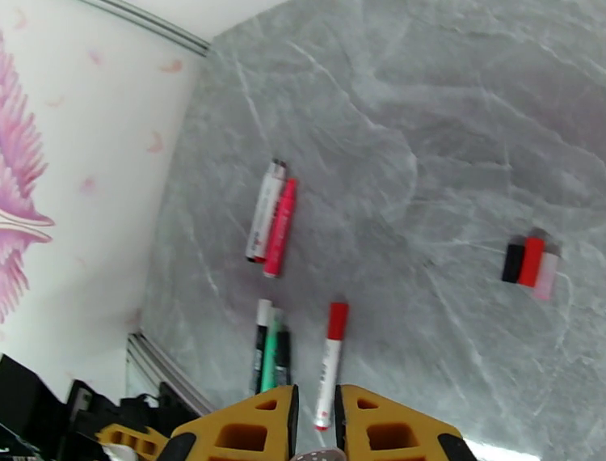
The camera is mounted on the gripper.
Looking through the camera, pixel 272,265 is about 16.2 inches away.
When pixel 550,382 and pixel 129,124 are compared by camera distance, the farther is pixel 129,124.
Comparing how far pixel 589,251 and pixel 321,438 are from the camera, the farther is pixel 321,438.
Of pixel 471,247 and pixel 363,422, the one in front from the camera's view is pixel 363,422.
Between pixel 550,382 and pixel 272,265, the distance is 13.0 inches.
